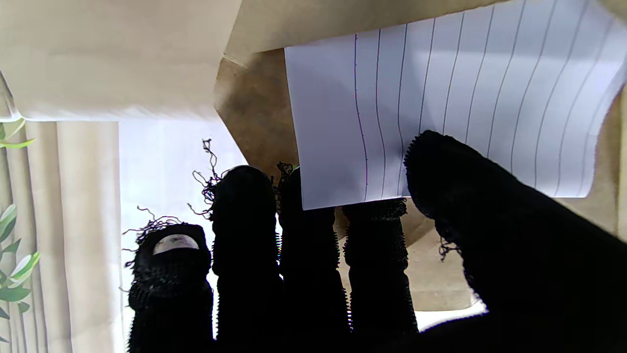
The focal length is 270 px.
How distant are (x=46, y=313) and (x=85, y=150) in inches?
10.79

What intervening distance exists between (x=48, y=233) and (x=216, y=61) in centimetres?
37.4

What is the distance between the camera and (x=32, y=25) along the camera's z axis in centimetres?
35.8

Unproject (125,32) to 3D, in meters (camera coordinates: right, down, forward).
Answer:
(-0.268, -0.210, 0.387)

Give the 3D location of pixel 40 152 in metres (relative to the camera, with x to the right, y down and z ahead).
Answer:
(-0.396, -0.035, 0.389)

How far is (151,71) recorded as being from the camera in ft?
1.32

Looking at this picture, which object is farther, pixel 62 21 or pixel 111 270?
pixel 111 270

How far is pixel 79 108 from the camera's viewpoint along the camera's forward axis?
0.39 metres

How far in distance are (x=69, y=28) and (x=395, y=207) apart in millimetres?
505

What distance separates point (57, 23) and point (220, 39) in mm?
218

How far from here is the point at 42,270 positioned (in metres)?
0.41

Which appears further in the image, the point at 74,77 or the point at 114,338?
the point at 114,338

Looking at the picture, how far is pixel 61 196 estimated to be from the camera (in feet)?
1.33

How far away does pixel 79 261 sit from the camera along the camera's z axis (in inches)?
16.63

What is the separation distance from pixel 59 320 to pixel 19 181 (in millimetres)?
232

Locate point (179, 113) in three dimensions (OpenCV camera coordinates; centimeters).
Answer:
(-20.4, -10.0, 42.2)

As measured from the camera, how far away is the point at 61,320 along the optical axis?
429mm

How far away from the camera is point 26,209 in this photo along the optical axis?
0.40 metres

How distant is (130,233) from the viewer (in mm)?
436

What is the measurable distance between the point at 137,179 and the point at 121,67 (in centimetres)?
17.0
